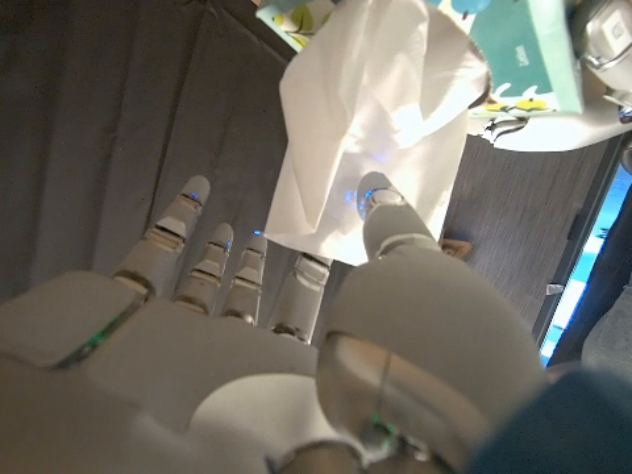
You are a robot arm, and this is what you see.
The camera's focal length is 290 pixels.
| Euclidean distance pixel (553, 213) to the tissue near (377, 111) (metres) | 2.572 |
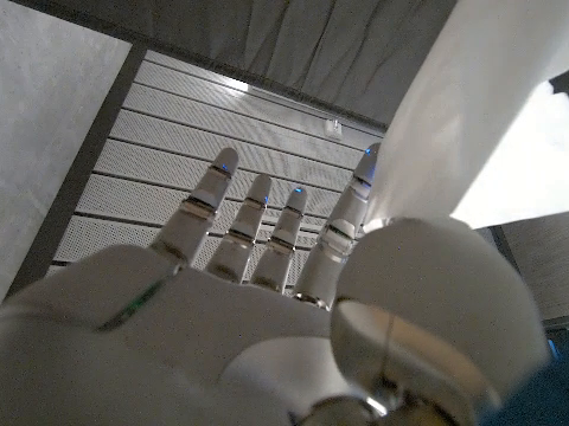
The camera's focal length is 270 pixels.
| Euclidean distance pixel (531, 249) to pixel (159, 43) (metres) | 2.315 |
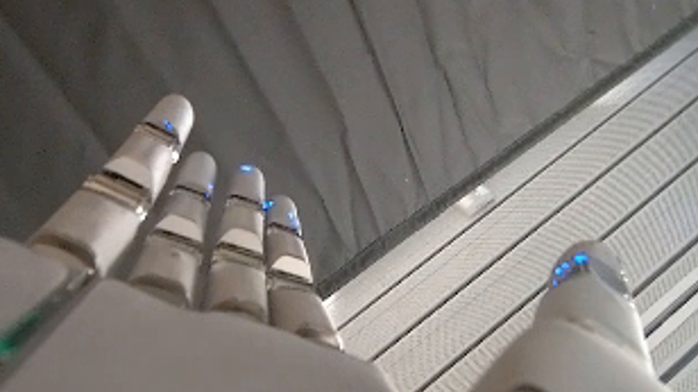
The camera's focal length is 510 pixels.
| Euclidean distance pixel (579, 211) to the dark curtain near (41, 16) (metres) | 1.673 |
